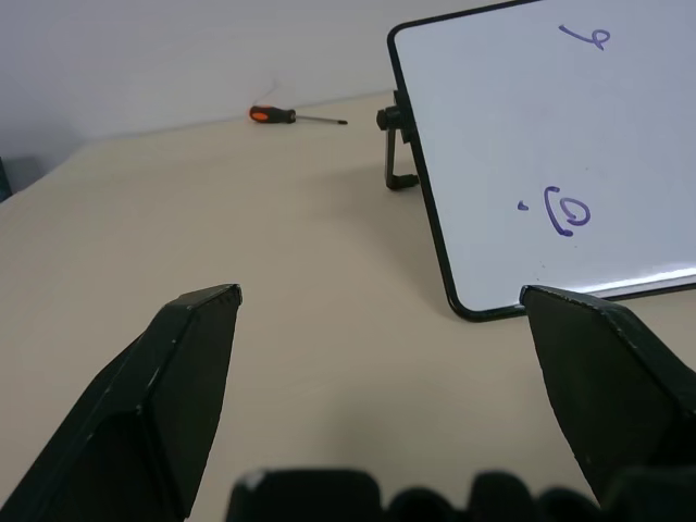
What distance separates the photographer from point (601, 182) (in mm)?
229

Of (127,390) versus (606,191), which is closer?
(127,390)

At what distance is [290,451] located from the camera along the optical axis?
170 millimetres

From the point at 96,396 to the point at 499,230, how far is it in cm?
20.7

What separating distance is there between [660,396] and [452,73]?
248mm

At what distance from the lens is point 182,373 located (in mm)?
68

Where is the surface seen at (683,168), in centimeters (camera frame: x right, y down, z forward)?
(18.0, -5.2, 22.5)

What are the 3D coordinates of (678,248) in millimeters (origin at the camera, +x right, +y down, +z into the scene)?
(166, -8, 211)

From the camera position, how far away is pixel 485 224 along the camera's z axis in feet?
0.753

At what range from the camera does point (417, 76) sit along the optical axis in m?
0.268

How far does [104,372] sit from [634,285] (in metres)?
0.229

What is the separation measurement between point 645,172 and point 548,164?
50mm

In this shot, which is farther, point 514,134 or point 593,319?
point 514,134

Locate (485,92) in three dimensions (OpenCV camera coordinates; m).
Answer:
(0.084, -0.104, 0.258)

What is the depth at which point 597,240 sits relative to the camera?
21.8cm

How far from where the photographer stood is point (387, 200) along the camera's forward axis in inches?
13.13

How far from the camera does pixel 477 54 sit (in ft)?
0.878

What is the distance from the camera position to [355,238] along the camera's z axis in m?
0.296

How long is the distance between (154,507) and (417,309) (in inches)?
6.95

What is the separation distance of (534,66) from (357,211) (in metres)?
0.151
